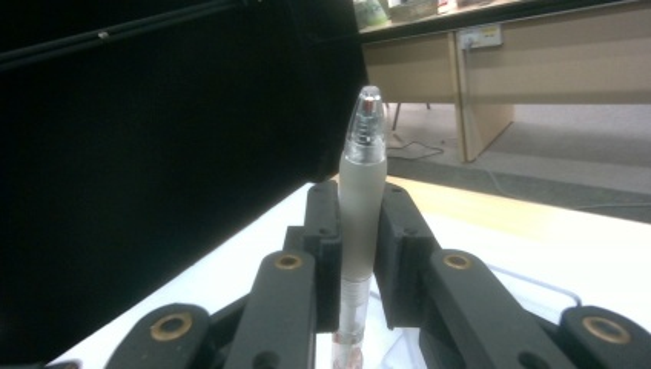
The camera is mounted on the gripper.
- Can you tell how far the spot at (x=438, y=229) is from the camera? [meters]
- 0.423 meters
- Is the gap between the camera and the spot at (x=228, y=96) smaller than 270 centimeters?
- yes
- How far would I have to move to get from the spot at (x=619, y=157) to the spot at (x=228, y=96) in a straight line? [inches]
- 69.0 inches
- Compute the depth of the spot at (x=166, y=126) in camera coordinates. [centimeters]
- 114.5 centimeters
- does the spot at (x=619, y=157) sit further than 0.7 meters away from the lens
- yes
